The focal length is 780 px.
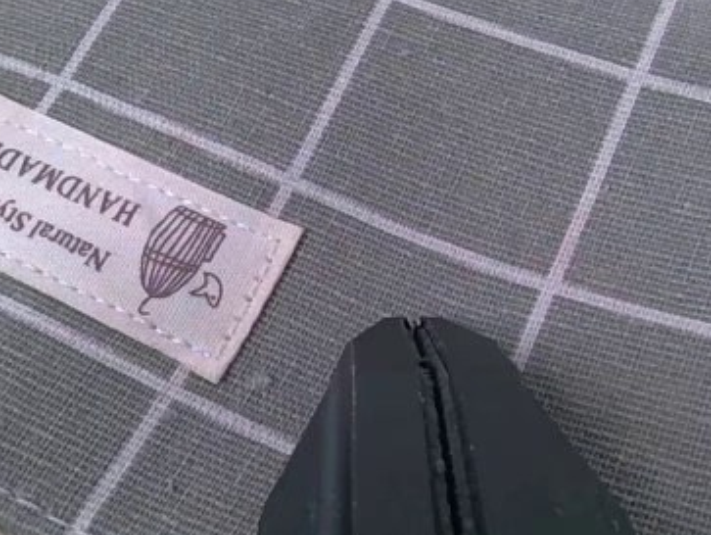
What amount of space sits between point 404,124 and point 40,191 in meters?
0.054

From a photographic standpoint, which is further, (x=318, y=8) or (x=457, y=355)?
(x=318, y=8)

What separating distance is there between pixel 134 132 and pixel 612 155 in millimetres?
69

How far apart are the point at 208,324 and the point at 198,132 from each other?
0.104 feet

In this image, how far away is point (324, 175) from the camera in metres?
0.111

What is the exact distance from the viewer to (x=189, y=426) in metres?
0.094

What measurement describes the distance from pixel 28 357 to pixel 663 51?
9.9cm

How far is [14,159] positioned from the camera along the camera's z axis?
0.376 feet

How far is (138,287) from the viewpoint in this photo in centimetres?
10.3

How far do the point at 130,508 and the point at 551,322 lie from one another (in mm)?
56

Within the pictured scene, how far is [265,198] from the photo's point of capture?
110mm

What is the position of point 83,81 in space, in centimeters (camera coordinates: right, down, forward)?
(-4.3, -2.9, 12.1)

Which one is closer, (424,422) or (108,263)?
(424,422)

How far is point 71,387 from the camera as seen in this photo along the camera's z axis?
9.6 cm

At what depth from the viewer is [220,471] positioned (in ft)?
0.298

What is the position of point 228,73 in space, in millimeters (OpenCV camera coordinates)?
(-20, -30, 120)

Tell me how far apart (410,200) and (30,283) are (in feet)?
0.175

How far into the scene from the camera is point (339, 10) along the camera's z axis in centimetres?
12.3

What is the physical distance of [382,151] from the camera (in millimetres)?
112

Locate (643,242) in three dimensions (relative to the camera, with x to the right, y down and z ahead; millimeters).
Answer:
(37, -3, 101)
